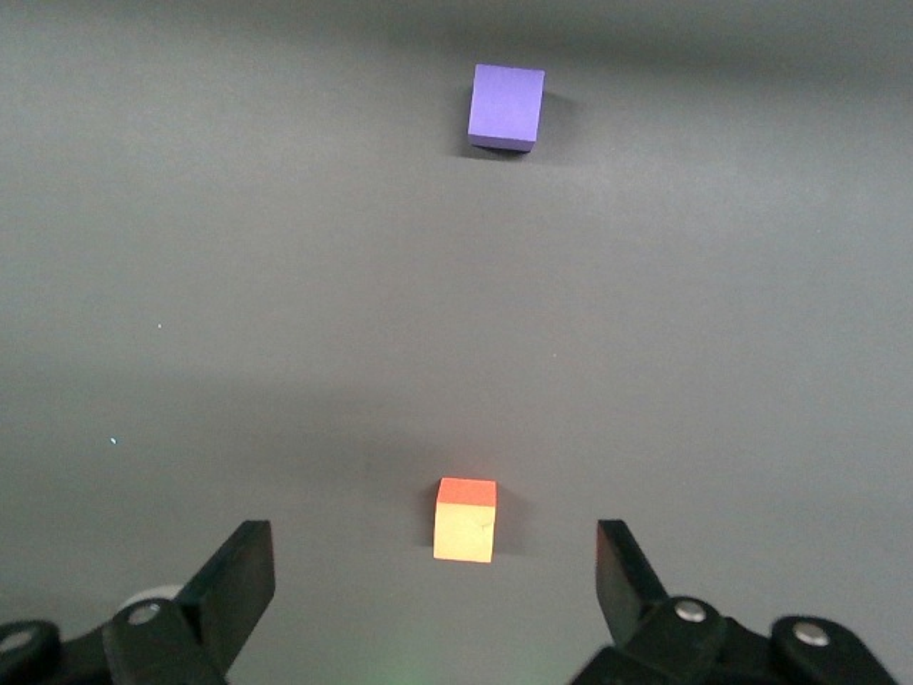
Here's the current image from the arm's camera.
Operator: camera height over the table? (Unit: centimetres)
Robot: 57.8
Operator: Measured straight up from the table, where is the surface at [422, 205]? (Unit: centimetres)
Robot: 0.0
